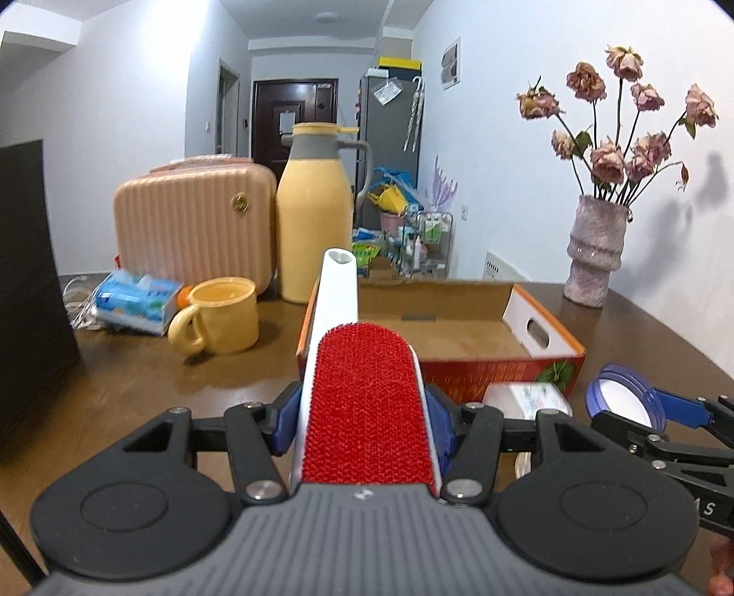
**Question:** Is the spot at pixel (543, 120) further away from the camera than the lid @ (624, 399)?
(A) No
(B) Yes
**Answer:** (B) Yes

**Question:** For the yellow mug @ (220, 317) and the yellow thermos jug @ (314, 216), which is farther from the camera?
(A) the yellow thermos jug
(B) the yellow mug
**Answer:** (A) the yellow thermos jug

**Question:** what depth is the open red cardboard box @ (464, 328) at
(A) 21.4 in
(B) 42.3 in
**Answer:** (A) 21.4 in

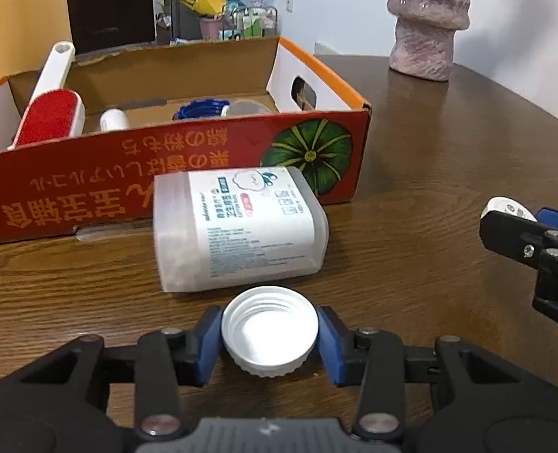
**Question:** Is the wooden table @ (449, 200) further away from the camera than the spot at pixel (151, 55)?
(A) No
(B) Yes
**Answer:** (A) No

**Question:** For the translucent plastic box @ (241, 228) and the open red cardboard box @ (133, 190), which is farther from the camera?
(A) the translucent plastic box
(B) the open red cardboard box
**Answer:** (B) the open red cardboard box

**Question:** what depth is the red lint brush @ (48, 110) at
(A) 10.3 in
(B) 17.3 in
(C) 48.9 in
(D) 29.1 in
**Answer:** (A) 10.3 in

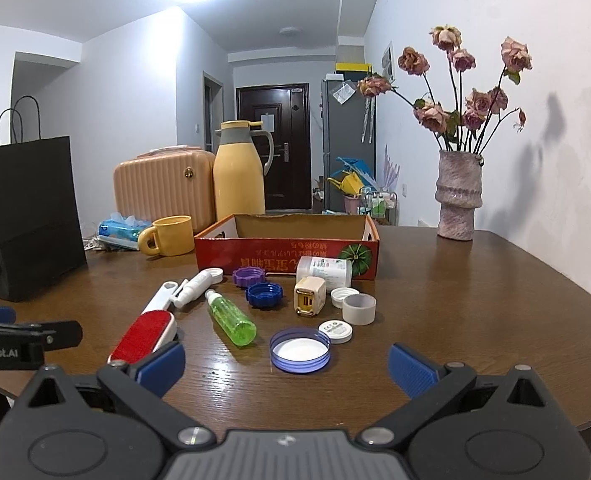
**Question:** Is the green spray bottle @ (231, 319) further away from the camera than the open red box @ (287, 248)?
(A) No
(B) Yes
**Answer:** (A) No

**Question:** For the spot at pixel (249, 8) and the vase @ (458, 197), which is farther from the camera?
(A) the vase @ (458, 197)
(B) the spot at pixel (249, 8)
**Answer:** (B) the spot at pixel (249, 8)

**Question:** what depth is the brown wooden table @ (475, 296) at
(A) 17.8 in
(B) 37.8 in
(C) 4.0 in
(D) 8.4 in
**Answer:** (A) 17.8 in

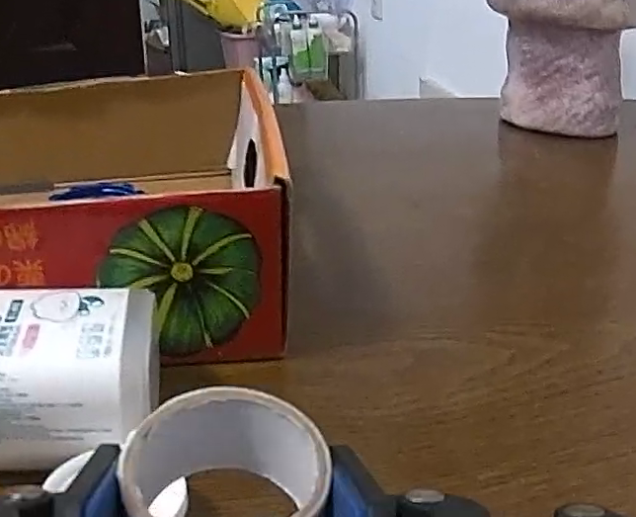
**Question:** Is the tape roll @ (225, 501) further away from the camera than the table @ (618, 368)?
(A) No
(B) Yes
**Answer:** (A) No

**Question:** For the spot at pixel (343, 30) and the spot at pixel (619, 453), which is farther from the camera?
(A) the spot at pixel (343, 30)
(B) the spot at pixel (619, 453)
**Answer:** (A) the spot at pixel (343, 30)

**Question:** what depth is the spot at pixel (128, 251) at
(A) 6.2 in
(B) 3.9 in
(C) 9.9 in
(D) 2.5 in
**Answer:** (C) 9.9 in

